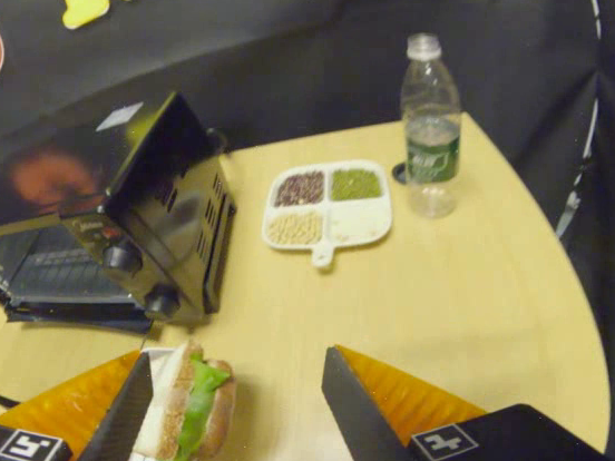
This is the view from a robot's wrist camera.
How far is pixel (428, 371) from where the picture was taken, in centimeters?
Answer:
28.7cm
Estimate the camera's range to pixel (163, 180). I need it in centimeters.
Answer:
32.1cm
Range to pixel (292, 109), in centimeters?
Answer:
64.1cm
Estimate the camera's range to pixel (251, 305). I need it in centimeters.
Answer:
38.2cm
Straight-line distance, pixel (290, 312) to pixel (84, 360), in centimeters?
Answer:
25.4cm
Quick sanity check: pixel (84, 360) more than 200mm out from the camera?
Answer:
yes
